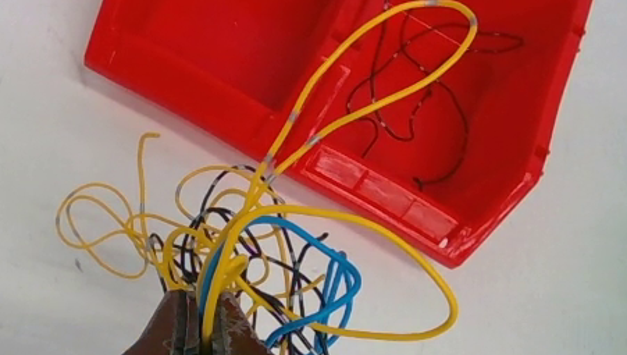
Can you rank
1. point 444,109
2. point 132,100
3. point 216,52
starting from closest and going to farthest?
1. point 132,100
2. point 216,52
3. point 444,109

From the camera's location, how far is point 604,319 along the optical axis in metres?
0.41

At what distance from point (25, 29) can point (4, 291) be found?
15.9 centimetres

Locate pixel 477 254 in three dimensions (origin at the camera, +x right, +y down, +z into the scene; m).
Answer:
(0.100, 0.049, 0.396)

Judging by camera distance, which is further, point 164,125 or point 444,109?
point 444,109

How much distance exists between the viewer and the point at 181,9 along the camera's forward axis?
386 mm

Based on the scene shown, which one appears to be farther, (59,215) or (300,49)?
(300,49)

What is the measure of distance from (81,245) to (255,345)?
0.24 m

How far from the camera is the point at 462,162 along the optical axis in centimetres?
40.4

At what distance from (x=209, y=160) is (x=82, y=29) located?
0.370 feet

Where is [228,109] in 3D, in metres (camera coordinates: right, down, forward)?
(-0.047, -0.037, 0.328)

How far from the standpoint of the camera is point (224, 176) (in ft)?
1.16

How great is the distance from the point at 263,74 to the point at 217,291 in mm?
275

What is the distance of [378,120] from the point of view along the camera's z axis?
403 millimetres

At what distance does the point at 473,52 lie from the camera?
0.44 m

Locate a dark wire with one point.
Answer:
(412, 123)

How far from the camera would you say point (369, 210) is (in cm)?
34.5

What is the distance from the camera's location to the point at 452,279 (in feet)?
1.26
